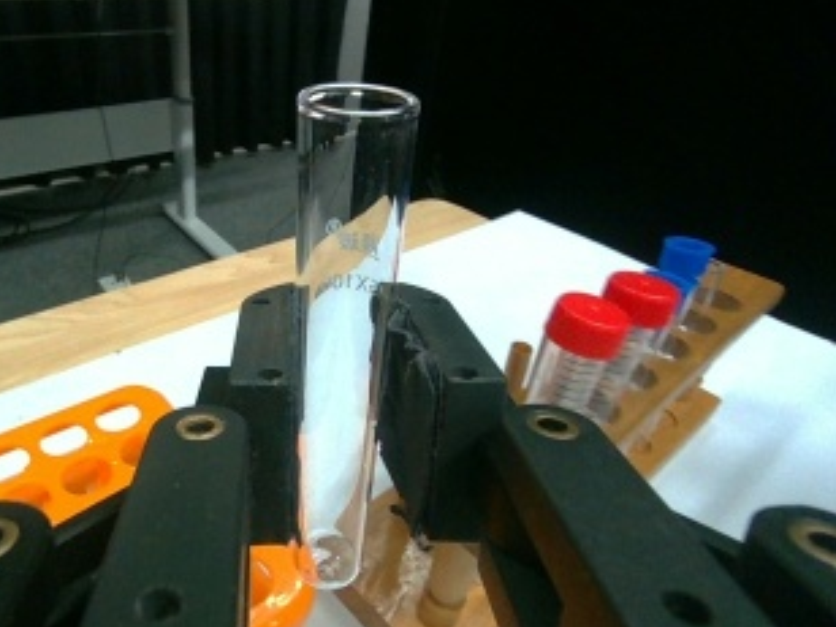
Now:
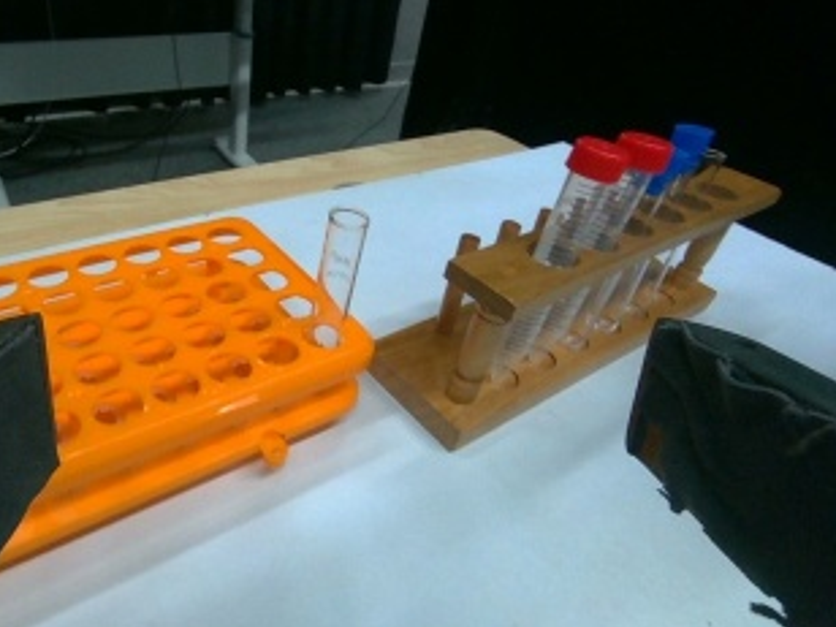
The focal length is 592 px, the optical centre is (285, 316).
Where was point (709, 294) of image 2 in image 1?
[713, 400]
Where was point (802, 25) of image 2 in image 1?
[734, 66]
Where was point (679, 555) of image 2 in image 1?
out of view
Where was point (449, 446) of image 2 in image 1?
out of view
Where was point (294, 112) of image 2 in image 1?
[244, 169]
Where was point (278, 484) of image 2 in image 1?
out of view
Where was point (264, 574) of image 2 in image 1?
out of view
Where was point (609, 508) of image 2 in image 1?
out of view
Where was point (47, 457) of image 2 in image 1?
on the gripper
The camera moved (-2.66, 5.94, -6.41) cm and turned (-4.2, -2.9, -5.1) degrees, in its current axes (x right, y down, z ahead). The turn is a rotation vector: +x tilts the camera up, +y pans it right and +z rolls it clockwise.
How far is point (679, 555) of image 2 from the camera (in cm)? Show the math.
Match in image 1: out of view, so can't triangulate
Estimated depth ≈ 24.0 cm
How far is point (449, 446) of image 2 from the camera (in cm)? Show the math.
Match in image 1: out of view, so can't triangulate
Estimated depth ≈ 27.0 cm
